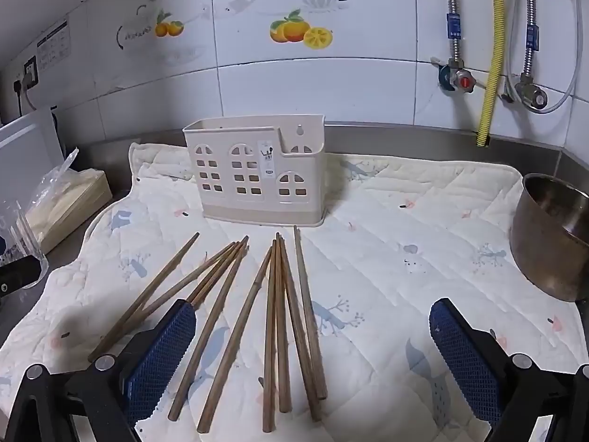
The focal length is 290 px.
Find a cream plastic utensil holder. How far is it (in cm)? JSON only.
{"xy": [257, 169], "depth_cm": 36.9}
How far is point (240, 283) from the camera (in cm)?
31.9
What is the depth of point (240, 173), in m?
0.38
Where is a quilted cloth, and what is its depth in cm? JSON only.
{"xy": [408, 234], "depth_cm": 38.0}
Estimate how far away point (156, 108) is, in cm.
49.1
